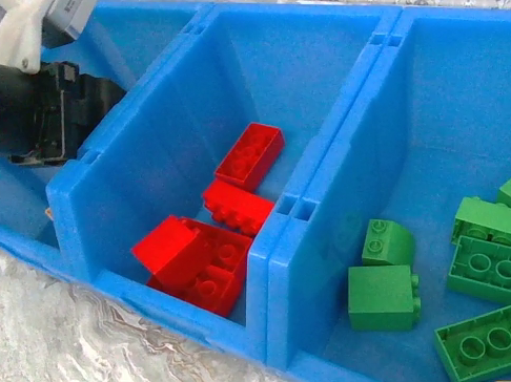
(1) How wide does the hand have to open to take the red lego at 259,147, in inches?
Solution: 1.5 in
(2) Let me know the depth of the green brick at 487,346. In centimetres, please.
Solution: 23.6 cm
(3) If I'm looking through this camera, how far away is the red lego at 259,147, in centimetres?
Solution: 36.5 cm
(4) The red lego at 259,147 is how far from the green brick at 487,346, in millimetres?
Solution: 240 mm
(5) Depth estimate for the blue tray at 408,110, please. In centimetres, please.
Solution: 30.6 cm
